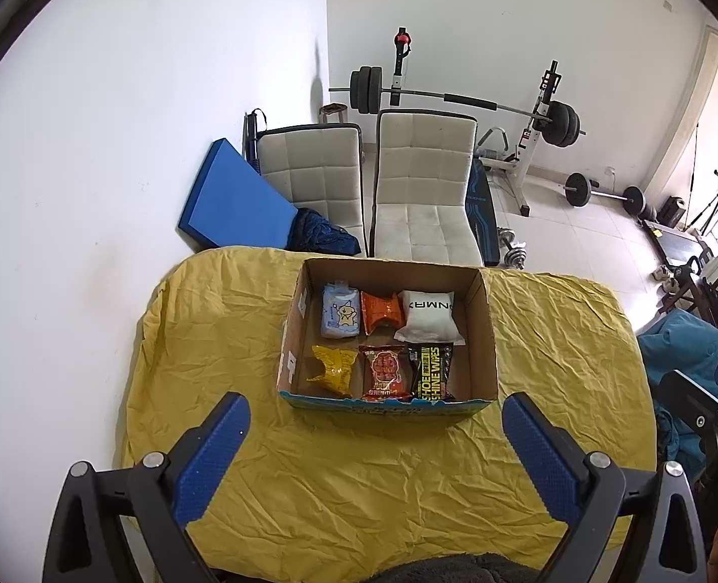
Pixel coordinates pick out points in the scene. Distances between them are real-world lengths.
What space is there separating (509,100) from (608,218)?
1.34 meters

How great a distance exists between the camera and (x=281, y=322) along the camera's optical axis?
0.61 m

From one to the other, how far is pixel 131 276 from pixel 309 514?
0.57m

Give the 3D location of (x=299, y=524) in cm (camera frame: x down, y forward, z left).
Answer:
(38.0, 39.4, 10.4)

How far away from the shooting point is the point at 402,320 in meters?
0.58

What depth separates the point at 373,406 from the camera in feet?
1.46

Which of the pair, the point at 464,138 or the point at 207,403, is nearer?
the point at 207,403

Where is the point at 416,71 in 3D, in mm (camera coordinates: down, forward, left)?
(-1494, 1672, -363)

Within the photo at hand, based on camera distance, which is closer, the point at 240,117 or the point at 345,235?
the point at 240,117

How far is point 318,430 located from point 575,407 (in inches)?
20.17

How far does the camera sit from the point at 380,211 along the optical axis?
1271 millimetres

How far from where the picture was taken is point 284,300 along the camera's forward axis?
0.64 m

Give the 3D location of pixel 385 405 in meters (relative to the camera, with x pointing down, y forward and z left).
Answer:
(0.166, 0.428, -0.038)

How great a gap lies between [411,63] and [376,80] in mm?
410

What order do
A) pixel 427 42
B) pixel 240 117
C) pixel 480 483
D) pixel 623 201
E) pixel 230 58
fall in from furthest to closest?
pixel 623 201 → pixel 427 42 → pixel 240 117 → pixel 230 58 → pixel 480 483

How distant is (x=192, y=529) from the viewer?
36.1 centimetres

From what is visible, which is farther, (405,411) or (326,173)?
(326,173)

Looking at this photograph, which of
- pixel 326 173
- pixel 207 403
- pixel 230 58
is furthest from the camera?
pixel 326 173

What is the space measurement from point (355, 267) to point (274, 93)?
1.00 meters

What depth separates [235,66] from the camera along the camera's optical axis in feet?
2.40

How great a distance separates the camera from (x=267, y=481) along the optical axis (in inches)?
16.84

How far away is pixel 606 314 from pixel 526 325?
26.4 centimetres

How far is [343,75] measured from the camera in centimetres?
183.1
